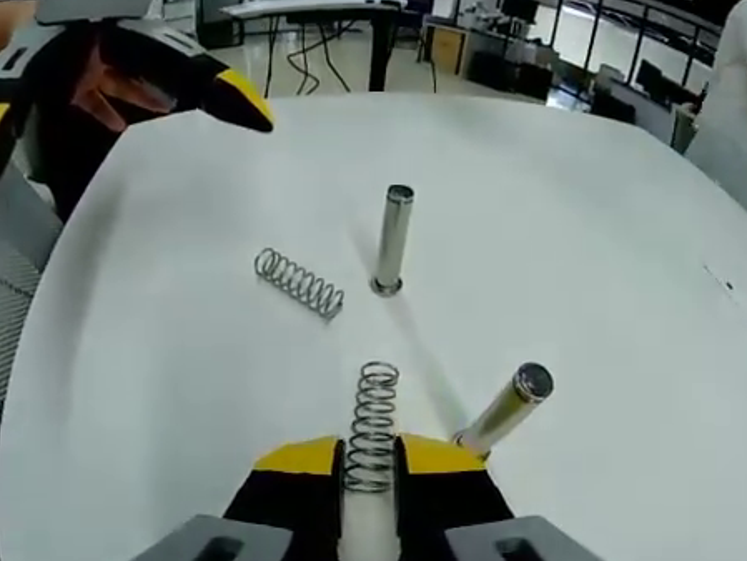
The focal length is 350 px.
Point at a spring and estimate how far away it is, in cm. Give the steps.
Position in the image: (370, 448)
Edge pixels: (351, 424), (391, 429)
Apparent size = sqrt((391 - 351)^2 + (429 - 424)^2) = 40 px
Physical size: about 1.5 cm
Depth = focal length * physical size / apparent size = 350 * 1.5 / 40 = 13.1 cm
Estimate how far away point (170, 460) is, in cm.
11.0
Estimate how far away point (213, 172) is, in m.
0.27
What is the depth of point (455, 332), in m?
0.17
